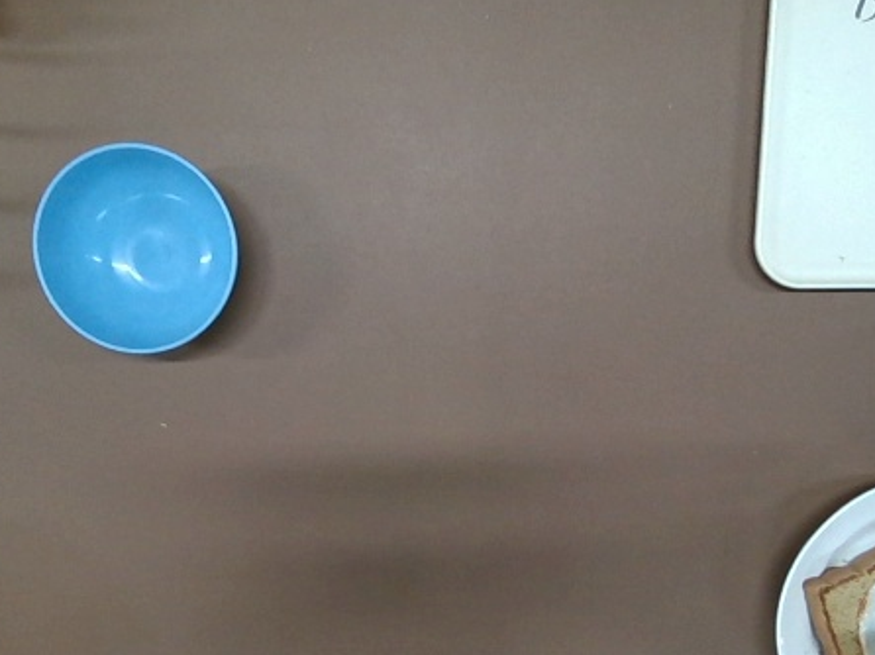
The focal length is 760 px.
How wide is the blue bowl from the gripper's point of view? Report lengths in inches. Just the number.
=> 5.1
Estimate the distance between the camera and the blue bowl. Report lengths in inches. Just the number.
=> 21.0
